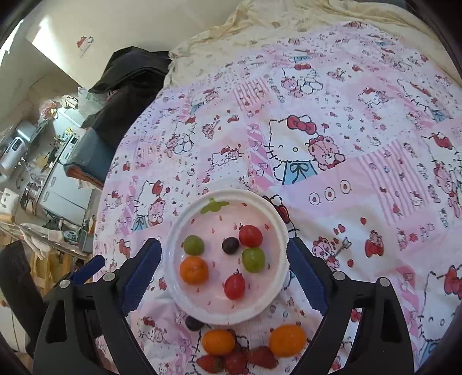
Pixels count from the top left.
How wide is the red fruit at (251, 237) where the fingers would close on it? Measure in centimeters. About 3.1 centimeters.
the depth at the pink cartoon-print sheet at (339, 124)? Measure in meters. About 0.221 meters.
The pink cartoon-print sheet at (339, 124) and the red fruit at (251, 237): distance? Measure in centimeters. About 21.9 centimeters.
